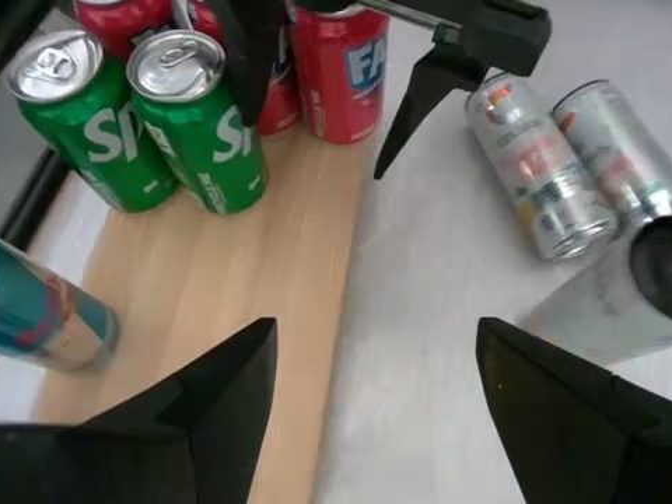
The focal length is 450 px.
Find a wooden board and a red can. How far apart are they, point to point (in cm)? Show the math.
Wooden board: at (193, 272), depth ≈ 33.1 cm
Red can: at (339, 41), depth ≈ 27.0 cm
Offset across the image ≈ 17.5 cm
Depth offset = 33.1 - 27.0 = 6.1 cm
Total distance = √(offset across the image² + depth offset²) = √(17.5² + 6.1²) = 18.5 cm
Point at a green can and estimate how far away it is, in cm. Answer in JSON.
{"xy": [191, 116], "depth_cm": 24.7}
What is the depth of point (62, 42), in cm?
25.6
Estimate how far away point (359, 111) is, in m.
0.328
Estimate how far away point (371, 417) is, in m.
0.327
